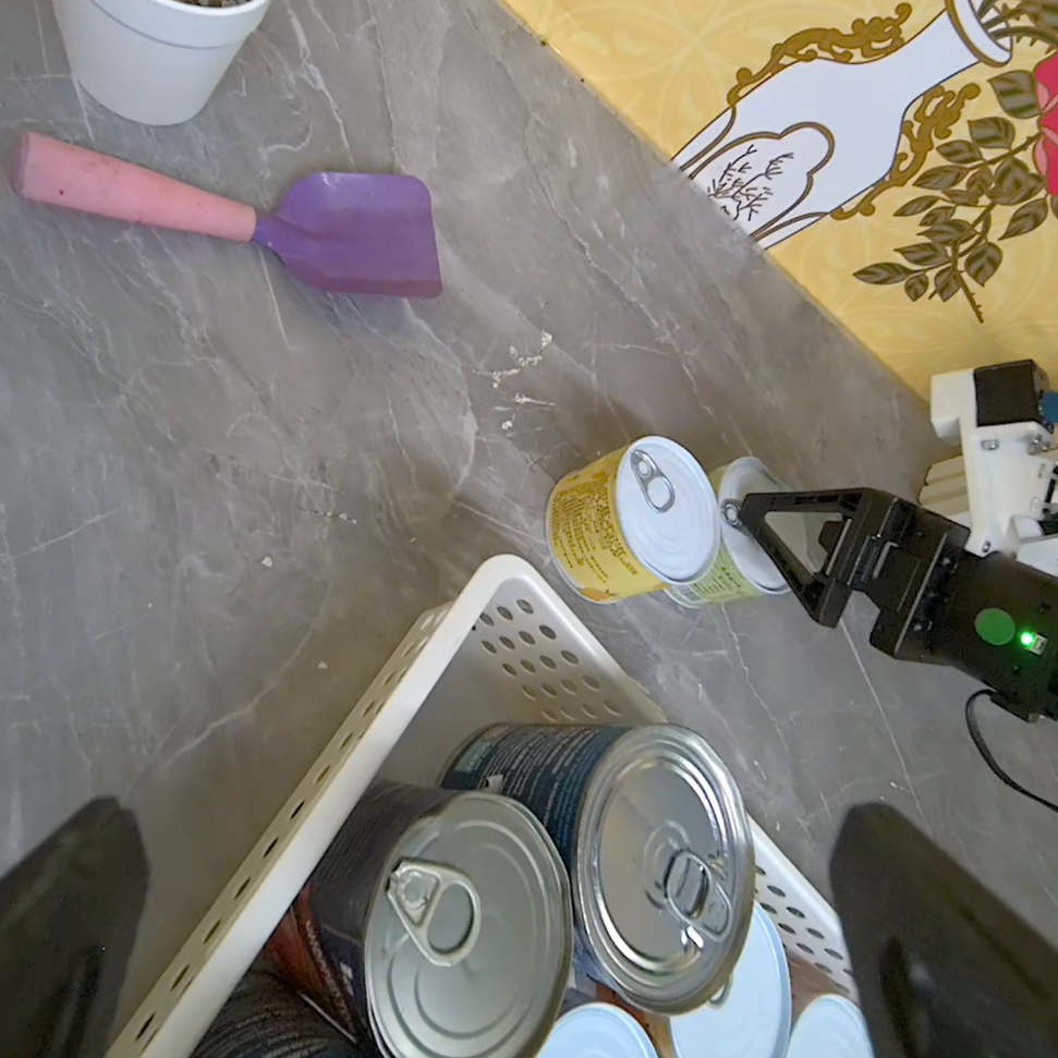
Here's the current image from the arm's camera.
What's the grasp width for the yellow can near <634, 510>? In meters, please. 0.09
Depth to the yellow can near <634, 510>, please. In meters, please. 0.37
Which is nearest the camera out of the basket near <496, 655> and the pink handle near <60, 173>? pink handle
